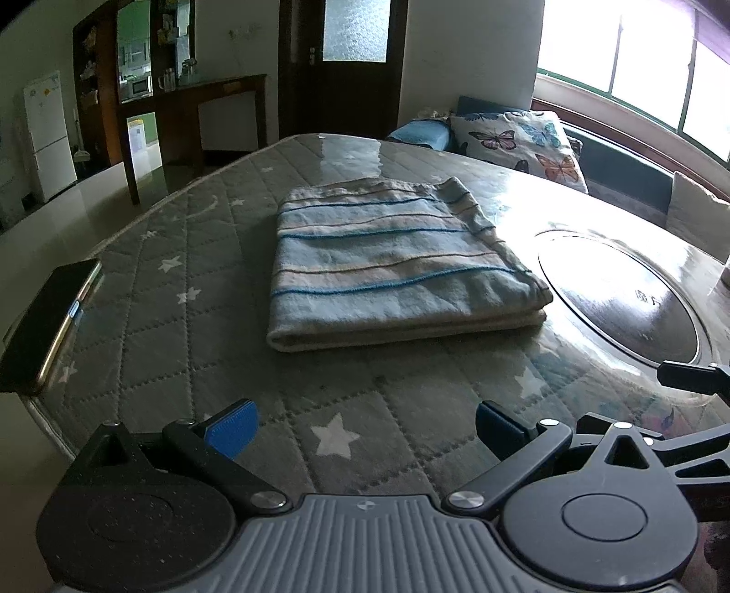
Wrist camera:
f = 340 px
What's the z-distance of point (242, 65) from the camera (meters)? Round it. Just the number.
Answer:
1.81
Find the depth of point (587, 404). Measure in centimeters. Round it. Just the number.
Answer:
18
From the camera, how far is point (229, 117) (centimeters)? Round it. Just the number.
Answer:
210
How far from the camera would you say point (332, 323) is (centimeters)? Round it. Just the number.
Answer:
20
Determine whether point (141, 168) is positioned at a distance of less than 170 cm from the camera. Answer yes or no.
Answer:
No
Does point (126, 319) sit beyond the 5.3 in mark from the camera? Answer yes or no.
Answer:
Yes
